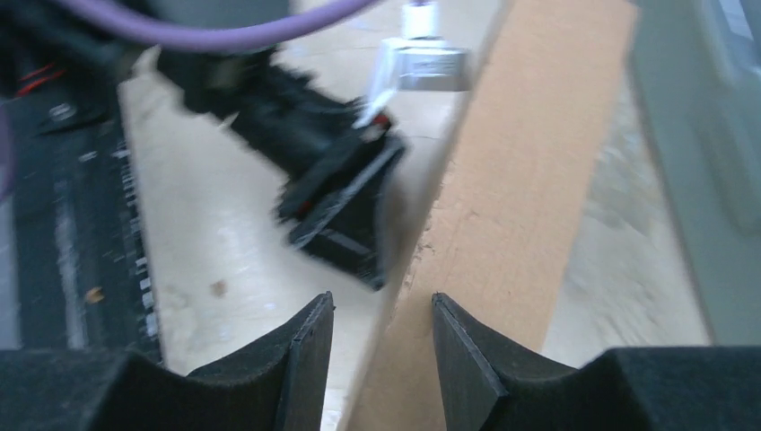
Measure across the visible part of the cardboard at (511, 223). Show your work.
True size ~ 5.9 cm
Opposite edges: (440, 197), (570, 246)
Apparent size = sqrt((570 - 440)**2 + (246 - 197)**2) = 139 px
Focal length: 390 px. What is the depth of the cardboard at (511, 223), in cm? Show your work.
Depth = focal length * true size / apparent size = 390 * 5.9 / 139 = 16.6 cm
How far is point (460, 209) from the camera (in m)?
0.159
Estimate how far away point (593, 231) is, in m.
0.345
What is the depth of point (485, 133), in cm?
16.8
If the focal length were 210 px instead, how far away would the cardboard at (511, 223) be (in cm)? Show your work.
Depth = focal length * true size / apparent size = 210 * 5.9 / 139 = 8.9 cm
